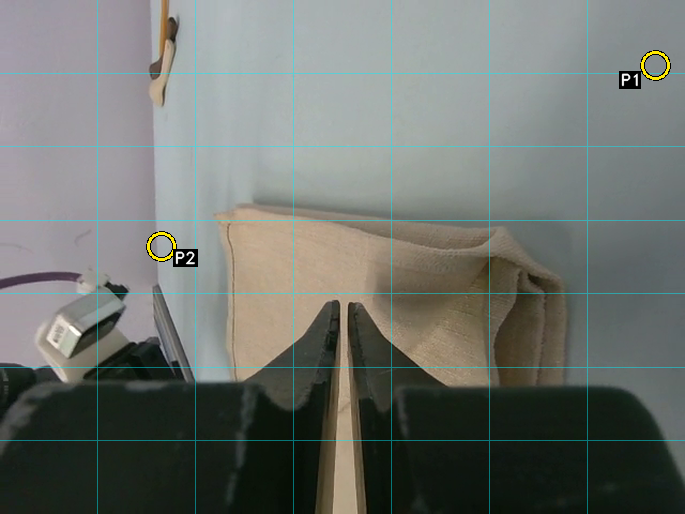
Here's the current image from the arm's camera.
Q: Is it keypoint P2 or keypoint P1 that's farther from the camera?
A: keypoint P2
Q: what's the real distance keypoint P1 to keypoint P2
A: approximately 73.9 cm
